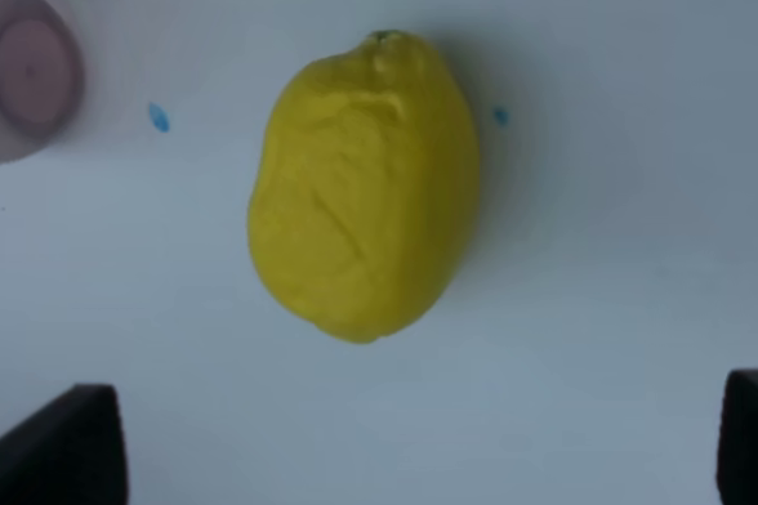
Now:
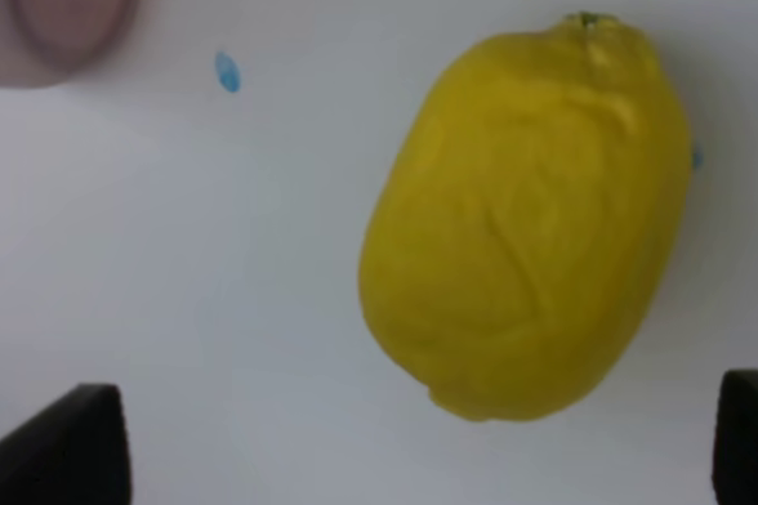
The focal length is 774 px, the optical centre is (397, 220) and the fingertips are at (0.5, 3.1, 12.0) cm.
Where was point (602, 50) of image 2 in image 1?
[382, 60]
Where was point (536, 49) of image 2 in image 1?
[334, 69]
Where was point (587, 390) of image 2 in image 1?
[431, 303]
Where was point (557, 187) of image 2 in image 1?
[354, 166]
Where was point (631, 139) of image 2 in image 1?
[401, 122]
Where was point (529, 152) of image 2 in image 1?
[331, 145]
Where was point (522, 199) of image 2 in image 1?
[334, 179]
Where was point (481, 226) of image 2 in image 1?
[311, 203]
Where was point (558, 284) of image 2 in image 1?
[370, 232]
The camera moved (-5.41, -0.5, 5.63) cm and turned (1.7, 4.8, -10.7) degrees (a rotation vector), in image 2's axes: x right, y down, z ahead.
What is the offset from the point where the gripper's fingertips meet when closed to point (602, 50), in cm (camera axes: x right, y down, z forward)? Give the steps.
In image 1: (382, 60)
Lens distortion: small
Corrected for the turn = (382, 60) rotated by (-1.7, -4.8, 10.7) degrees = (345, 77)
Shift in x = 345 − 602 = -257 px
Pixels from centre = 345 − 397 = -52 px
Depth = (focal length × move right − pixels from centre × move ahead) / shift = (774 × (-5.41) − (-52) × 5.63) / (-257) = (-4187.34 − (-292.76)) / (-257) = -3894.58 / (-257) = 15.2 cm
Right of the camera = (x − centre x) × depth / focal length = (602 − 397) × 15.2 / 774 = 4.0 cm
Down from the camera = (y − centre y) × depth / focal length = (50 − 220) × 15.2 / 774 = -3.3 cm
Offset = (right, down, depth) − fingertips = (4.0, -3.3, 15.2) − (0.5, 3.1, 12.0) = (3.5, -6.4, 3.2) cm
If I closed now, would that point be between the fingertips? no
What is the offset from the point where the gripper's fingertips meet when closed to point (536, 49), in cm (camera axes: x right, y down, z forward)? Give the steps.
In image 1: (334, 69)
Lens distortion: small
Corrected for the turn = (334, 69) rotated by (-1.7, -4.8, 10.7) degrees = (296, 76)
Shift in x = 296 − 536 = -240 px
Pixels from centre = 296 − 397 = -101 px
Depth = (focal length × move right − pixels from centre × move ahead) / shift = (774 × (-5.41) − (-101) × 5.63) / (-240) = (-4187.34 − (-568.63)) / (-240) = -3618.71 / (-240) = 15.1 cm
Right of the camera = (x − centre x) × depth / focal length = (536 − 397) × 15.1 / 774 = 2.7 cm
Down from the camera = (y − centre y) × depth / focal length = (49 − 220) × 15.1 / 774 = -3.3 cm
Offset = (right, down, depth) − fingertips = (2.7, -3.3, 15.1) − (0.5, 3.1, 12.0) = (2.2, -6.4, 3.1) cm
If I closed now, would that point be between the fingertips? no
